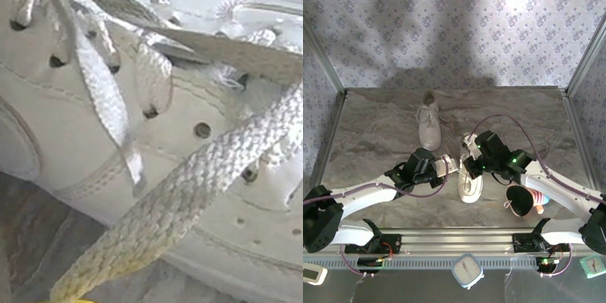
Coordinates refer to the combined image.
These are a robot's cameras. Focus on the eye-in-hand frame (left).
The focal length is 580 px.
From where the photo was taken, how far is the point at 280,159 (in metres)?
0.133

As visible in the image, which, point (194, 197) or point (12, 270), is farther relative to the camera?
point (12, 270)

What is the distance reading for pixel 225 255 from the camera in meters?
0.153

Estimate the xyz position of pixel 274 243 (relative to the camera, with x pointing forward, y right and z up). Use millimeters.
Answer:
(143, 28, -21)

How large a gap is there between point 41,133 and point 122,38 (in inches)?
1.27

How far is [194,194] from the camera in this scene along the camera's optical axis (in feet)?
0.301

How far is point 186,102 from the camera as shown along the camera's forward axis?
0.446 ft

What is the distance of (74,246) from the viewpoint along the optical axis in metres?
0.206

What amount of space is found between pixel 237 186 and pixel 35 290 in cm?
9.7

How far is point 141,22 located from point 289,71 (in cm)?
3.5

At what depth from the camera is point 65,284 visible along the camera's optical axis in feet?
0.280

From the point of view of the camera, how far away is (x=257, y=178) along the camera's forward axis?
0.133m

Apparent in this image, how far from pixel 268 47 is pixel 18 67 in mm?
58

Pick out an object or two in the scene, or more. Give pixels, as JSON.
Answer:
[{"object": "lace", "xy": [193, 183]}]

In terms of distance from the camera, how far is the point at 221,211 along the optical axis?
14.3 centimetres

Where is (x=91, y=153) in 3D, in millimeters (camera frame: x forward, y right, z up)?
(148, -15, -1)

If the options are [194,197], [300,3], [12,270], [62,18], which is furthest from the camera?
[12,270]

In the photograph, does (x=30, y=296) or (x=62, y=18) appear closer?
(x=62, y=18)
